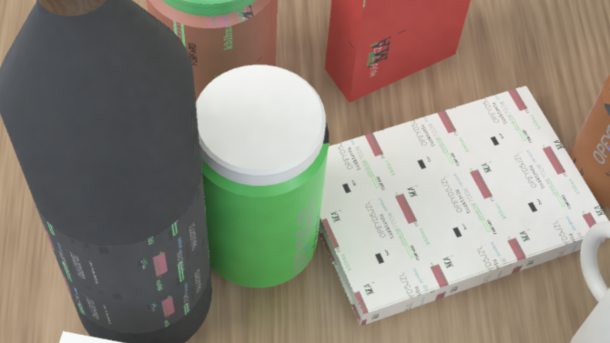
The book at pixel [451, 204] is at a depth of 663 mm.
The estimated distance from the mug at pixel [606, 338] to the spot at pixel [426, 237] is 137 mm.
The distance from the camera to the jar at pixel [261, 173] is 526 mm.
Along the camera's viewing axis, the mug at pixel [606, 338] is 557 mm out.
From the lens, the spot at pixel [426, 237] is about 650 mm away.
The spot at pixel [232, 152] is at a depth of 530 mm.
